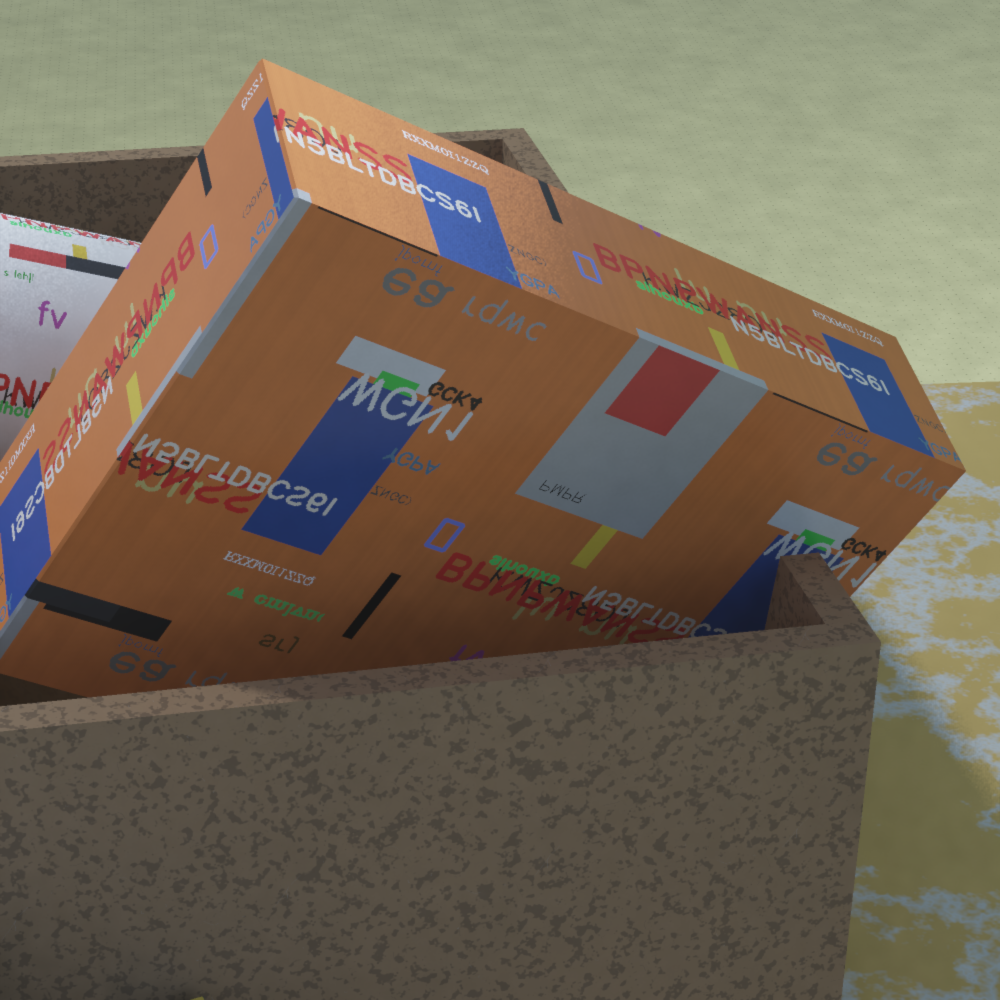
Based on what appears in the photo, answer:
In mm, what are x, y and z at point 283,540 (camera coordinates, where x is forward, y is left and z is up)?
(623, 55, -10)

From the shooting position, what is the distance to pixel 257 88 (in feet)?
1.931

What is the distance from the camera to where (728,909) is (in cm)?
65.8

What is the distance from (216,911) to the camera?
0.621 meters

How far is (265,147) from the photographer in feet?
1.884

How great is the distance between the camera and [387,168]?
58.9cm

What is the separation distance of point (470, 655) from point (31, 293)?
0.191 metres

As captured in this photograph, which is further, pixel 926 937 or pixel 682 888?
pixel 926 937

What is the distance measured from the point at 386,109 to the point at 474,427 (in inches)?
112.57

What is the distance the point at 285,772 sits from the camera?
0.606m

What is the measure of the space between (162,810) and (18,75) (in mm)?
3051

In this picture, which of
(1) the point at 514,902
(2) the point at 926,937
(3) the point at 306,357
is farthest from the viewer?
(2) the point at 926,937

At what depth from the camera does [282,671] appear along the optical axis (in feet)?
2.151

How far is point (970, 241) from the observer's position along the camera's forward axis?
302.6cm

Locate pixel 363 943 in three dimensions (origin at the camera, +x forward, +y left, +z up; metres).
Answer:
(0.636, 0.035, -0.115)

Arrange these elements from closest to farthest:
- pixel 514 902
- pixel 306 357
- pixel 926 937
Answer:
pixel 306 357, pixel 514 902, pixel 926 937

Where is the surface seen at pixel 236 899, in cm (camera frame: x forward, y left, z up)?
(62.0, 6.7, -10.1)

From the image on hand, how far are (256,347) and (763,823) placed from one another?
189 millimetres

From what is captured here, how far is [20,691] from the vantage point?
886 mm

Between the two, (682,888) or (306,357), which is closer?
(306,357)

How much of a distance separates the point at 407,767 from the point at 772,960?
12.8 centimetres

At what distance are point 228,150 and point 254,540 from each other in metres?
0.099
